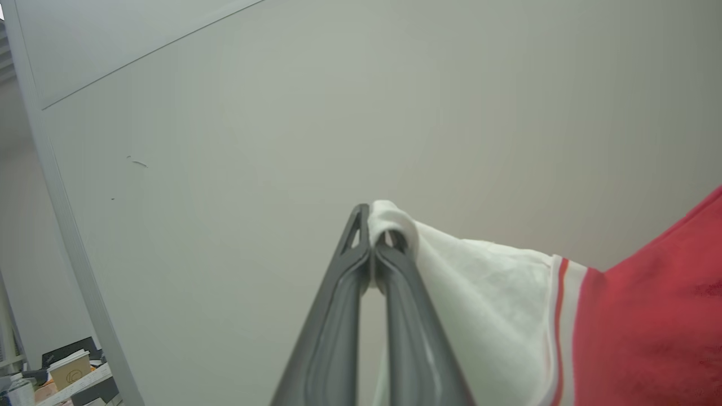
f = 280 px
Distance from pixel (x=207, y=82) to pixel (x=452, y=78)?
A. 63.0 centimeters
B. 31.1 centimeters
B.
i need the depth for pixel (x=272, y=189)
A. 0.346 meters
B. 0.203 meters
A.
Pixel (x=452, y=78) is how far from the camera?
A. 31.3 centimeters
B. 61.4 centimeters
A.
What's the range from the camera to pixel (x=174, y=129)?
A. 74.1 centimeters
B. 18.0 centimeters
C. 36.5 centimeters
C.
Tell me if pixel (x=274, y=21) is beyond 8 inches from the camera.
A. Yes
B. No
A.
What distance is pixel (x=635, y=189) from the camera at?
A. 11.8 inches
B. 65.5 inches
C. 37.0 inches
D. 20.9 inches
A.
